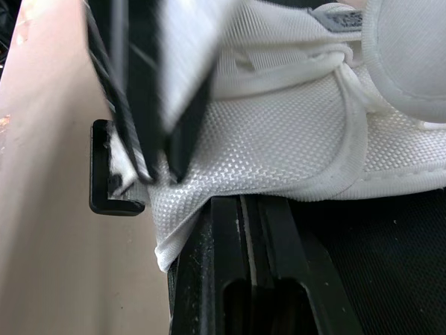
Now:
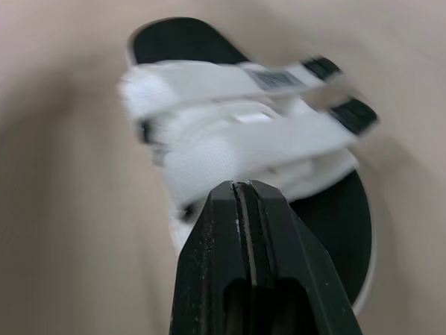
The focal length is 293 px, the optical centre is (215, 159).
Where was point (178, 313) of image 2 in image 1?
on the gripper
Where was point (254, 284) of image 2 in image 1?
on the gripper
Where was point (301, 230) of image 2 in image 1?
on the gripper
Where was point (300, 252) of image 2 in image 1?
on the gripper
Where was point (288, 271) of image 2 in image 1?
on the gripper
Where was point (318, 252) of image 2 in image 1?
on the gripper
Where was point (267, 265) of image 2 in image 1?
on the gripper
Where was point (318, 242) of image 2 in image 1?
on the gripper
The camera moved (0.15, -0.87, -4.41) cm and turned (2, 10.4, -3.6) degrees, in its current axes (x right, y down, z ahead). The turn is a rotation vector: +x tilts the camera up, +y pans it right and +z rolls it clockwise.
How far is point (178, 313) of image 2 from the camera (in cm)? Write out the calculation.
Same point in image 1: it moves with the camera, so can't triangulate
Depth ~ 5.5 cm
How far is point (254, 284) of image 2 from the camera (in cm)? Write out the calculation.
Same point in image 1: it moves with the camera, so can't triangulate
Depth ~ 5.5 cm
